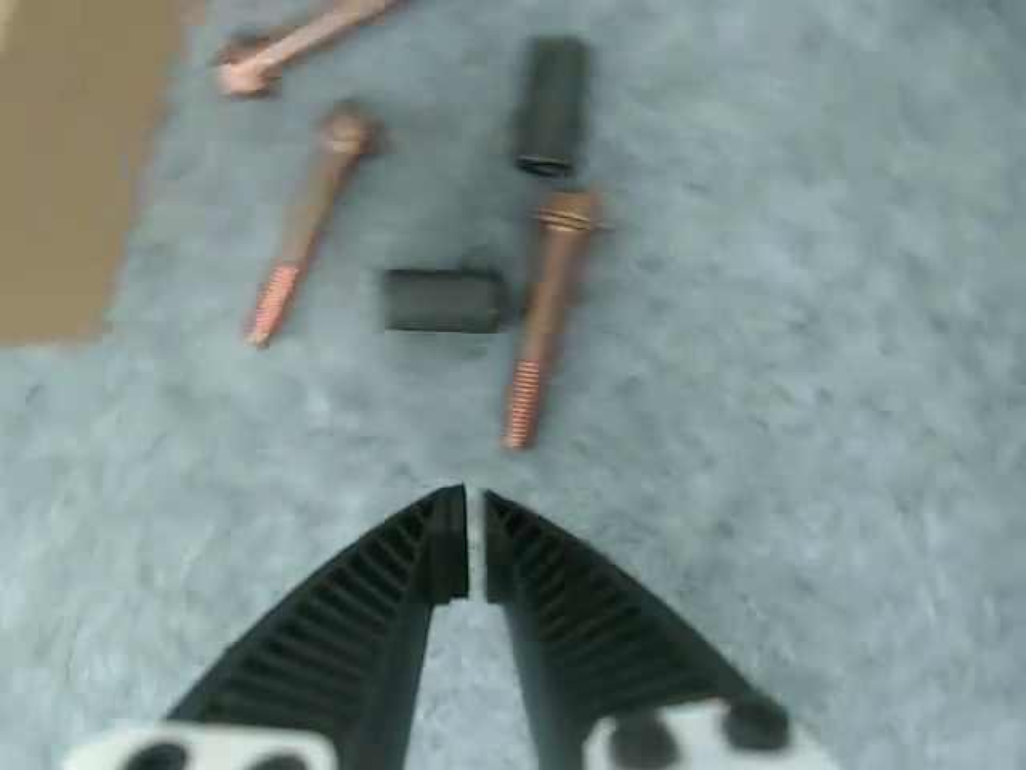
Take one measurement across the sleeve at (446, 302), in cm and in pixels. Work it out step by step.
Physical span ≈ 1.8 cm
Endpoints: (446, 270), (446, 332)
Apparent span = 332 − 270 = 62 px
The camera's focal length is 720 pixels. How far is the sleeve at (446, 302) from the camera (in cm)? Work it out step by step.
Depth = focal length × physical span ÷ apparent span = 720 × 1.8 ÷ 62 = 20.9 cm
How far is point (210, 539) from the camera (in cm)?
23.5
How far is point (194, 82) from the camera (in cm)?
23.1
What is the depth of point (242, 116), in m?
0.23
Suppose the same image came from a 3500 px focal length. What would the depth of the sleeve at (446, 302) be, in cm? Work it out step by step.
Depth = focal length × physical span ÷ apparent span = 3500 × 1.8 ÷ 62 = 101.6 cm
